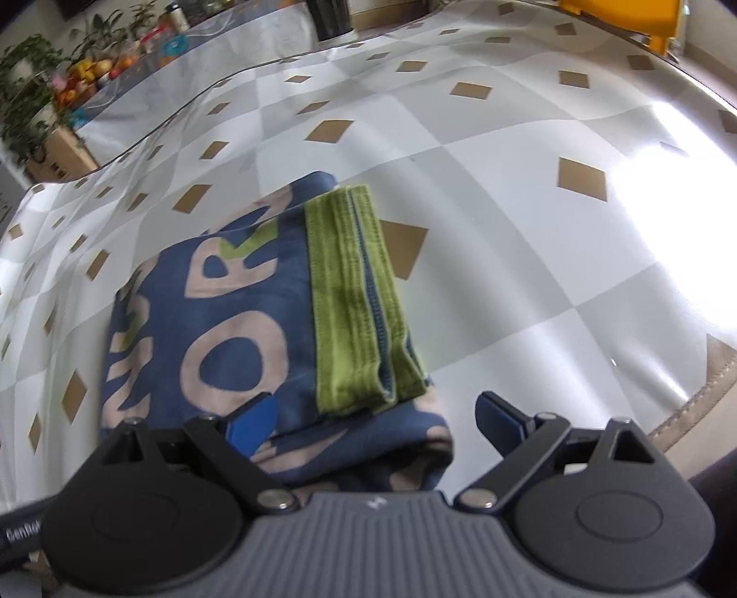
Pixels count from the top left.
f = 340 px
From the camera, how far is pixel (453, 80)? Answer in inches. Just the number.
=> 13.8
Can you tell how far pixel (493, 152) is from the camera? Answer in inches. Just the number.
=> 10.4
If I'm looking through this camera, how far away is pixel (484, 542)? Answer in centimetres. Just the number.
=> 4.5
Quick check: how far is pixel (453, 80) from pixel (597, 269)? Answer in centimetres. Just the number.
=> 31.6
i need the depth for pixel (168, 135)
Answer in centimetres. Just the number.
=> 57.4
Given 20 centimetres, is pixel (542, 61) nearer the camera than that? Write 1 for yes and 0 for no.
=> 0
